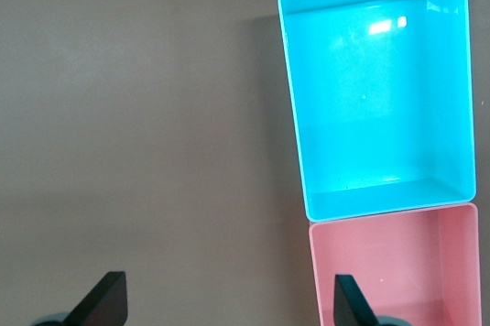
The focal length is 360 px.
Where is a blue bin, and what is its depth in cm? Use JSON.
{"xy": [377, 44], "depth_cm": 54.4}
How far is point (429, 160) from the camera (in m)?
0.575
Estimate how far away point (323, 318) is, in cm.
59.8
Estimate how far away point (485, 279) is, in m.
0.601
